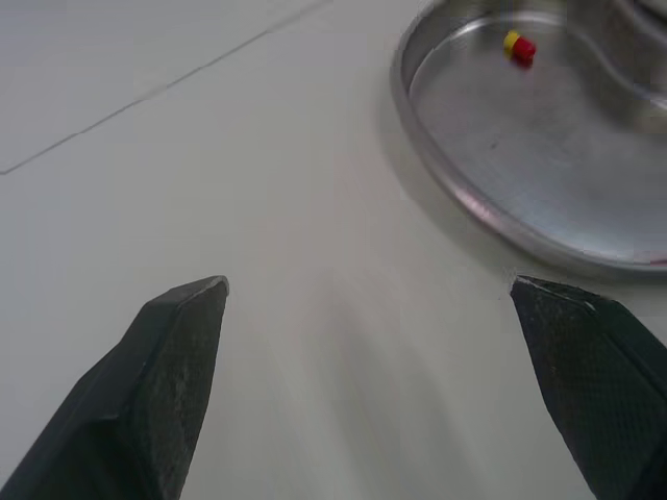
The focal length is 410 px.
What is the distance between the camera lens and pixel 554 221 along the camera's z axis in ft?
0.57

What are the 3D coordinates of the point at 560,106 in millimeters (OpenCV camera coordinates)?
(111, -71, 200)

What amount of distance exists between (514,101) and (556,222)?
7.1 cm

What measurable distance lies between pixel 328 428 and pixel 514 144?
0.15 meters

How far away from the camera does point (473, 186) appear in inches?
6.62

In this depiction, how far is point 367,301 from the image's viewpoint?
17.3 centimetres

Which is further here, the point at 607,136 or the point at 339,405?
the point at 607,136

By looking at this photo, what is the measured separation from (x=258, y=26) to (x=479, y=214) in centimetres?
22.1

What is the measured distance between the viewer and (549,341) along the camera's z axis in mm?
84

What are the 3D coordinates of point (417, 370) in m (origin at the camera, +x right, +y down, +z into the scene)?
(0.031, 0.046, 0.156)

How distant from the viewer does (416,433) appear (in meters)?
0.15

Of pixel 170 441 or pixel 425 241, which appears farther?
pixel 425 241

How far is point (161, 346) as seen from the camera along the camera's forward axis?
0.211ft

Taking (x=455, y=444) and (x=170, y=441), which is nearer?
(x=170, y=441)

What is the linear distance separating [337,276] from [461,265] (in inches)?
2.08

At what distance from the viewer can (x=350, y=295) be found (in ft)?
0.58

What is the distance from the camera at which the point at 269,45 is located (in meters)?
0.28
